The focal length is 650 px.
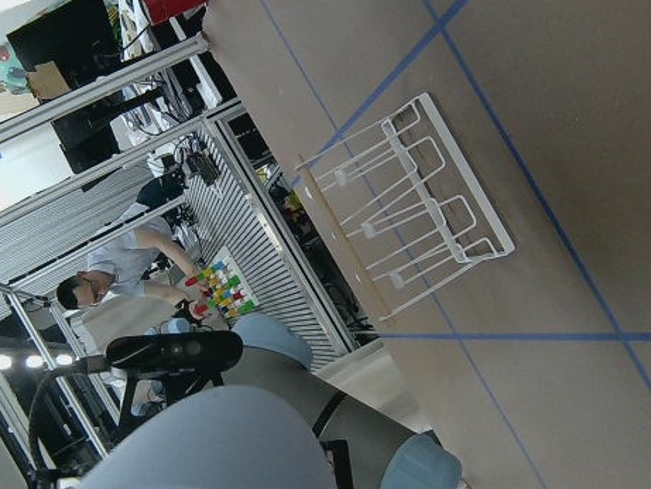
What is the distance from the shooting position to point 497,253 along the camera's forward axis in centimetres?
85.4

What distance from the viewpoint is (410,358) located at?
4.558 ft

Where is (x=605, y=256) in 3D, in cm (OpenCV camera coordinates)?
(28.9, 1.3, 68.9)

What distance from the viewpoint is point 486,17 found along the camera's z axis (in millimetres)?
656

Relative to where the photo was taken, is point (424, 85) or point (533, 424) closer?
point (424, 85)

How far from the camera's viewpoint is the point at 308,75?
3.570 feet

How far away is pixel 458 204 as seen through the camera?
887mm

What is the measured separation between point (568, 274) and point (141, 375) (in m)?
0.524

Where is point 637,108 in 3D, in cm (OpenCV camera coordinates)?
(26.0, -11.4, 55.7)

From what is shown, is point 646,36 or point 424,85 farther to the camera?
point 424,85

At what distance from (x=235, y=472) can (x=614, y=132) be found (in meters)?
0.558

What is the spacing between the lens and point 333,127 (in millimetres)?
1116

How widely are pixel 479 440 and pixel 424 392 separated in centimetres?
17.4

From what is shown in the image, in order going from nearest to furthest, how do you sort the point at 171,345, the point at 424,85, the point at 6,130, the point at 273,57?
the point at 171,345
the point at 424,85
the point at 273,57
the point at 6,130

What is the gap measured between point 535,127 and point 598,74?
110 mm

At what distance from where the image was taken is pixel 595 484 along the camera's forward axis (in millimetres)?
964

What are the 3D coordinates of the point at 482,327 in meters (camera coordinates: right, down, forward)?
(0.242, 0.128, 1.018)

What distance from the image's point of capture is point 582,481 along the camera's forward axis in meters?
0.994

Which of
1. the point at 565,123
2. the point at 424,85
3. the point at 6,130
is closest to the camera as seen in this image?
the point at 565,123

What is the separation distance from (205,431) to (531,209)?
0.671 m

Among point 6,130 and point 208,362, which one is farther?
point 6,130

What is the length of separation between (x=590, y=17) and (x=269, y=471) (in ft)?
1.742

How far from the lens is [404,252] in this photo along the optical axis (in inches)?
44.32
